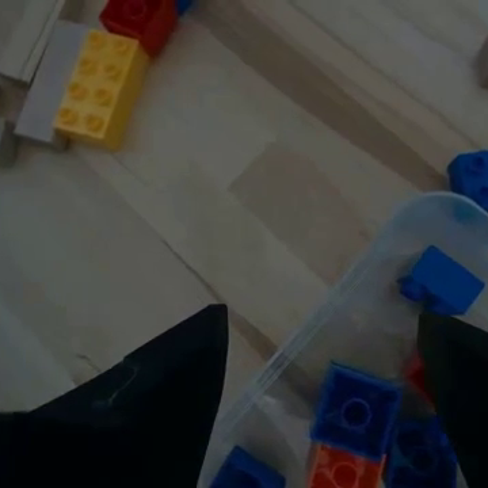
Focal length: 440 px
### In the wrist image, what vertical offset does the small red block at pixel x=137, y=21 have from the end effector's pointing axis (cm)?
8.9 centimeters up

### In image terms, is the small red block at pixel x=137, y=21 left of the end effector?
Yes

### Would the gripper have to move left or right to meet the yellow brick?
Left

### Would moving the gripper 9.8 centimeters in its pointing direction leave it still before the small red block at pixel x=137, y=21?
Yes

